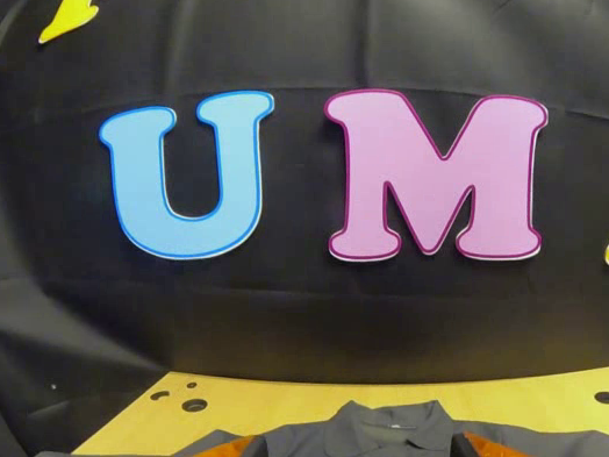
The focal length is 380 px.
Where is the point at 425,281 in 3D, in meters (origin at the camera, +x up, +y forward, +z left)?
(-0.101, 0.600, -0.205)

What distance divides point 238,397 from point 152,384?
0.274 m

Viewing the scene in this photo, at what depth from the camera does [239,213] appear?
62.0 centimetres

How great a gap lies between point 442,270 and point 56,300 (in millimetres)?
862

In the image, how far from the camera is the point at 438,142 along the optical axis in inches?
21.56

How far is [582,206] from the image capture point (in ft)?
1.696

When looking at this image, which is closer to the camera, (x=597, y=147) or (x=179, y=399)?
(x=597, y=147)

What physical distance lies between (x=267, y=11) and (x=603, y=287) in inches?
33.77

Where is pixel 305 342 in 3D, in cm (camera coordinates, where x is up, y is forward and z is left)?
(-24.6, 68.0, 0.3)

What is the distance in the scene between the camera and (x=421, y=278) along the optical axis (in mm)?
600

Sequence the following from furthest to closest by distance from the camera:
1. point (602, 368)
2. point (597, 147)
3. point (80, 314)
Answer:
point (80, 314) > point (602, 368) > point (597, 147)

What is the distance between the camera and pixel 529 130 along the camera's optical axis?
509 mm

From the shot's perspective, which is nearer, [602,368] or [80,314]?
[602,368]

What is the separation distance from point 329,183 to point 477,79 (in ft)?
1.035

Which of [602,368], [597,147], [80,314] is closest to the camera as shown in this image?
[597,147]

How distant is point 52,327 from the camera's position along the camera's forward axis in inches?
28.70

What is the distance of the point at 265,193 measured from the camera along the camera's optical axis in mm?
613

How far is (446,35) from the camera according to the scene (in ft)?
1.692

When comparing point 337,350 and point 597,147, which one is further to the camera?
point 337,350

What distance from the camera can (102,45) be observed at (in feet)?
1.986

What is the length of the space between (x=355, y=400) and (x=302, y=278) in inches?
11.70

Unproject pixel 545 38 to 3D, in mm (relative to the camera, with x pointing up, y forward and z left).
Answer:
(403, 475, -397)

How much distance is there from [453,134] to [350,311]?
1.264 ft
